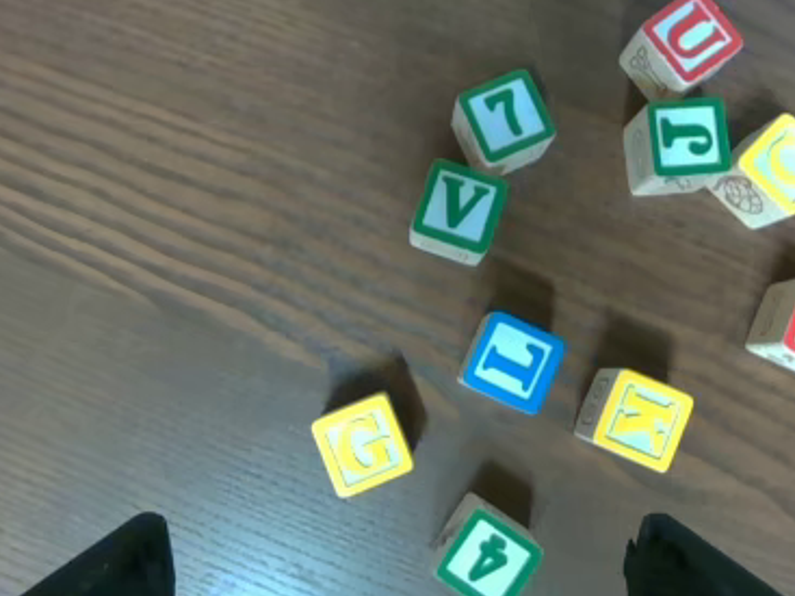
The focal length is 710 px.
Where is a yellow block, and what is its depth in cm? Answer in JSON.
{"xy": [362, 447], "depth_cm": 25.9}
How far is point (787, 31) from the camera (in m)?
0.30
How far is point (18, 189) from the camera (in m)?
0.30
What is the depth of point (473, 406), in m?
0.29
